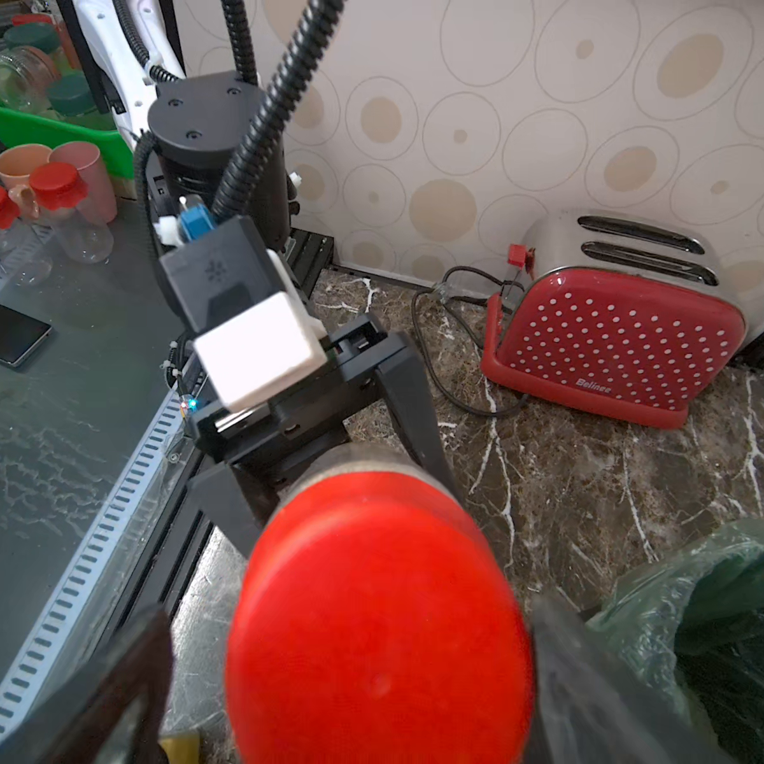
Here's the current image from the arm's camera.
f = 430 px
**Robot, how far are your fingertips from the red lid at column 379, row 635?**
Around 0.020 m, I'd say.

